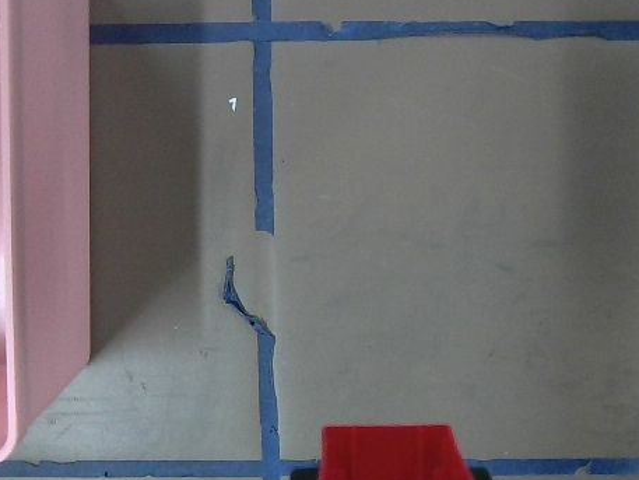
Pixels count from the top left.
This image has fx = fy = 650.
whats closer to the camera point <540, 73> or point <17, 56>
point <17, 56>
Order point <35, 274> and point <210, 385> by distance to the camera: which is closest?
point <35, 274>
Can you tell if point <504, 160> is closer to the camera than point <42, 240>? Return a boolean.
False
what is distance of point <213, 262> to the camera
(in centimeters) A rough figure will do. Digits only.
36
